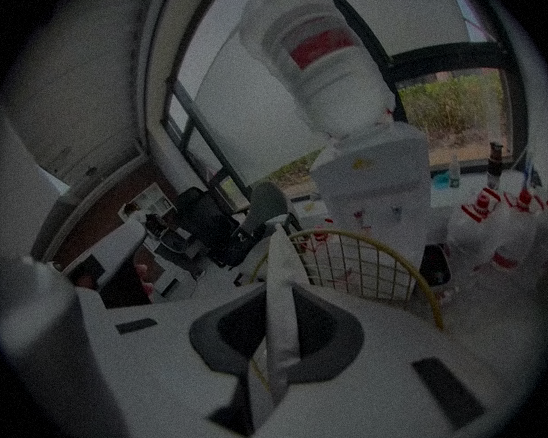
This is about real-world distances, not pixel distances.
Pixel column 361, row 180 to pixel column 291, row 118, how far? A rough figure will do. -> 90 cm
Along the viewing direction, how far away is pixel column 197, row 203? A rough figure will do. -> 135 cm
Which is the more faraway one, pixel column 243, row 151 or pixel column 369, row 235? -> Pixel column 243, row 151
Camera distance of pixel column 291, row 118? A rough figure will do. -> 88 cm
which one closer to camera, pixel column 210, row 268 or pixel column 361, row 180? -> Pixel column 361, row 180
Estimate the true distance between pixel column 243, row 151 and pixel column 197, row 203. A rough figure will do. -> 76 cm
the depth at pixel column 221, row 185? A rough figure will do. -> 233 cm
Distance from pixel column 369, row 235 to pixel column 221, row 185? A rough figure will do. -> 240 cm
